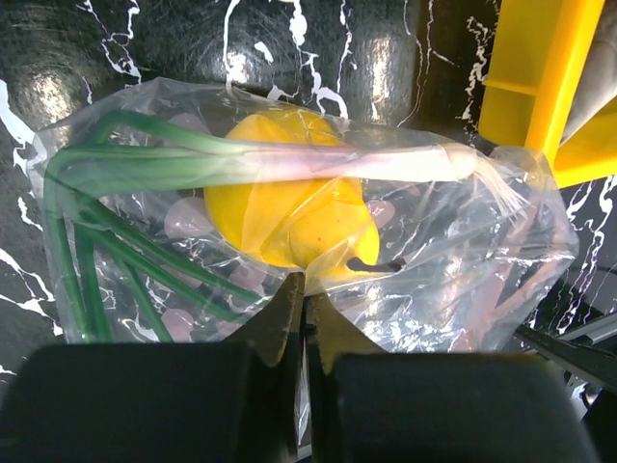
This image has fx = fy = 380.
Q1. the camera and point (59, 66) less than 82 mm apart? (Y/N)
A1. N

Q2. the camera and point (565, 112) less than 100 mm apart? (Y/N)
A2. N

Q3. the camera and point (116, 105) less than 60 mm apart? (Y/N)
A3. N

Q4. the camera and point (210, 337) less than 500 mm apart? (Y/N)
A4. Y

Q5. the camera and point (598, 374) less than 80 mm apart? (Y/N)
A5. N

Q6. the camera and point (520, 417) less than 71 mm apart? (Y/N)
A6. Y

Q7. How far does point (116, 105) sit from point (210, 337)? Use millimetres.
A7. roughly 140 mm

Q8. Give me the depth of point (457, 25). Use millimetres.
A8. roughly 204 mm

